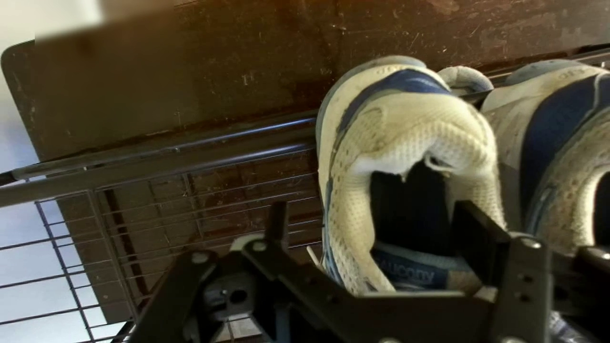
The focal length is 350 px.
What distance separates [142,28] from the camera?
515 mm

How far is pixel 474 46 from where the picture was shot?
533 millimetres

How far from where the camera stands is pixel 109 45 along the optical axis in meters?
0.520

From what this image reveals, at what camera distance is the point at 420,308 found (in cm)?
9.2

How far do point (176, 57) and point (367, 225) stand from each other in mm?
474

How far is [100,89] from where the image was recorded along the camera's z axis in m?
0.536

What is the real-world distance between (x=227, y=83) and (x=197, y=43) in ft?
0.236

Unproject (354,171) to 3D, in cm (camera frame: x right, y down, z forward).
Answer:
(1.9, -0.1, 14.7)

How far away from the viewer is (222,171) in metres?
0.585

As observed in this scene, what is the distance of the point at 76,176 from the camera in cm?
23.9

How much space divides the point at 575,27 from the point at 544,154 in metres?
0.499

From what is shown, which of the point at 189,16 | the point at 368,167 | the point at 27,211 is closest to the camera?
the point at 368,167

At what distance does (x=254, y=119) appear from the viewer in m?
0.553

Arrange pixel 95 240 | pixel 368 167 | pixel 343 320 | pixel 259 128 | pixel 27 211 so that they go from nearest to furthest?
pixel 343 320 → pixel 368 167 → pixel 259 128 → pixel 95 240 → pixel 27 211

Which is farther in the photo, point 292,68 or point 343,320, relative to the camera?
point 292,68

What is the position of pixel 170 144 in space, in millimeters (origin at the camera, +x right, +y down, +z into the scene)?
(-161, -35, 409)

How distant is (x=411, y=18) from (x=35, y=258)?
928 mm

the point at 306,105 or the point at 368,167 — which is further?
the point at 306,105

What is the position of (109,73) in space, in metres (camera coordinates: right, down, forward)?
(-0.301, -0.153, 0.530)

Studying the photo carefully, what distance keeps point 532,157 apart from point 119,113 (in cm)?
55.5

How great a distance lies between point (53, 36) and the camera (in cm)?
51.4

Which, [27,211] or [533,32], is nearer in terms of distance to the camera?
[533,32]

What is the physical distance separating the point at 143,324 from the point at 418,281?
128 mm
